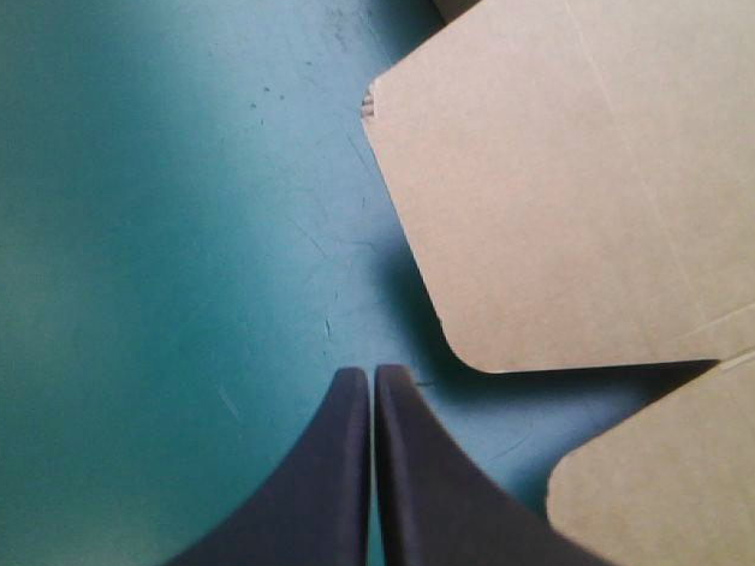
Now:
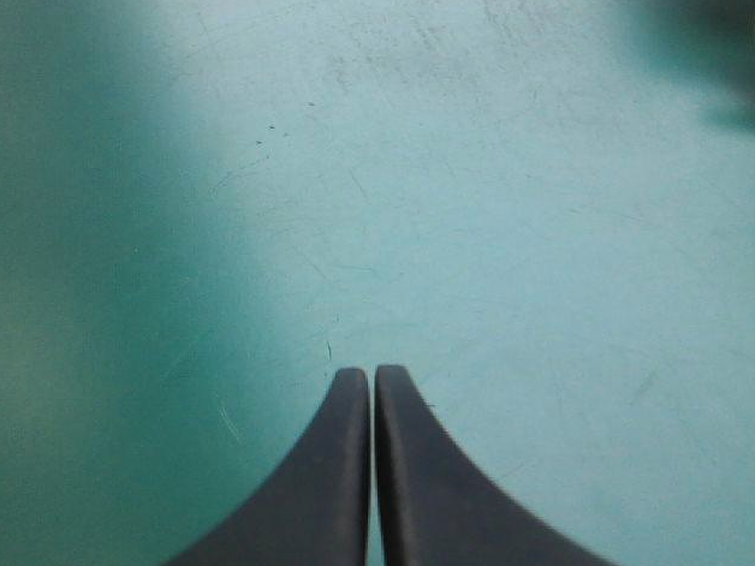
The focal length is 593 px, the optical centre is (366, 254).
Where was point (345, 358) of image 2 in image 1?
[344, 337]
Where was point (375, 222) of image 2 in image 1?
[375, 194]
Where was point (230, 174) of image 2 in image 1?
[225, 141]
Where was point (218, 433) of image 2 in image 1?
[218, 410]
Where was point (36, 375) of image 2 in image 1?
[36, 351]
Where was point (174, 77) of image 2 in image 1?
[164, 32]
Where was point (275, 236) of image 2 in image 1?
[273, 208]
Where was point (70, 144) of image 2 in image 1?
[58, 107]
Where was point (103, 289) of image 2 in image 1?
[99, 262]
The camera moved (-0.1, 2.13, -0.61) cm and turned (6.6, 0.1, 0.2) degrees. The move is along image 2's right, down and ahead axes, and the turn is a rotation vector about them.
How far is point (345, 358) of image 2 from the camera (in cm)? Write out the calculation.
In image 1: (344, 337)
Lens distortion: small
Without the rotation = (344, 337) rotated by (-6.6, -0.1, -0.2) degrees = (343, 408)
Shift in y = 408 - 358 = 50 px
Pixels from centre = 408 - 254 = 154 px
Depth = (focal length * move down - pixels from centre * move ahead) / shift = (593 * 2.13 - 154 * (-0.61)) / 50 = (1263.09 - (-93.94)) / 50 = 1357.03 / 50 = 27.1 cm
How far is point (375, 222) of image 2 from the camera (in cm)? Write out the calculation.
In image 1: (375, 194)
Lens distortion: small
Without the rotation = (375, 194) rotated by (-6.6, -0.1, -0.2) degrees = (374, 262)
Shift in y = 262 - 222 = 40 px
Pixels from centre = 262 - 254 = 8 px
Depth = (focal length * move down - pixels from centre * move ahead) / shift = (593 * 2.13 - 8 * (-0.61)) / 40 = (1263.09 - (-4.88)) / 40 = 1267.97 / 40 = 31.7 cm
